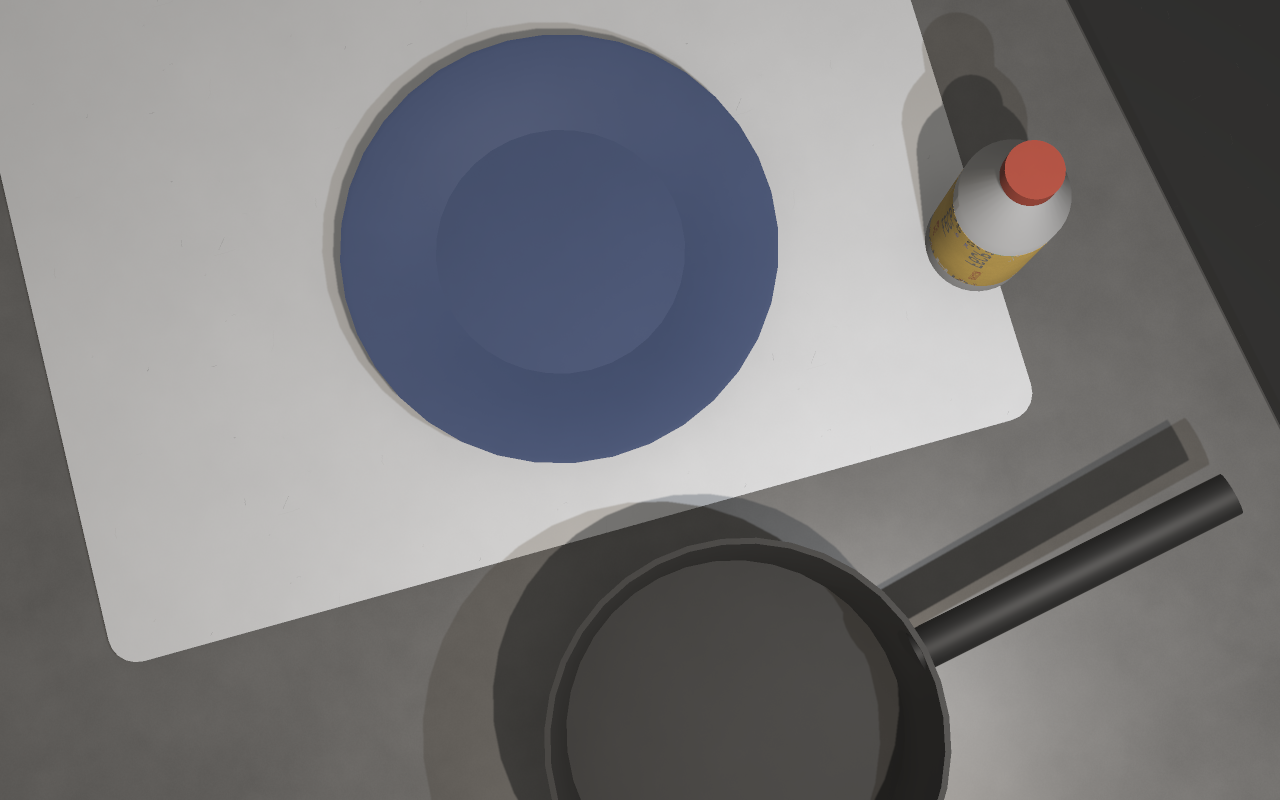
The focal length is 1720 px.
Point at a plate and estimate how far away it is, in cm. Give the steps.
Position in the image: (559, 248)
Edges: (340, 248), (777, 248)
Span in pixels = 777 - 340 = 437 px
Actual span ≈ 24.8 cm
Depth = focal length · actual span / span in pixels = 1720 · 24.8 / 437 = 97.6 cm
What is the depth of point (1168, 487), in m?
0.975
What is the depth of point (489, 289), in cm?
98.6
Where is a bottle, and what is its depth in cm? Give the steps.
Position in the image: (998, 213)
Edges: (960, 174), (1037, 251)
Span in pixels = √((1037 - 960)² + (251 - 174)²) = 109 px
Actual span ≈ 5.7 cm
Depth = focal length · actual span / span in pixels = 1720 · 5.7 / 109 = 89.9 cm
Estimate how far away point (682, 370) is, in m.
0.971
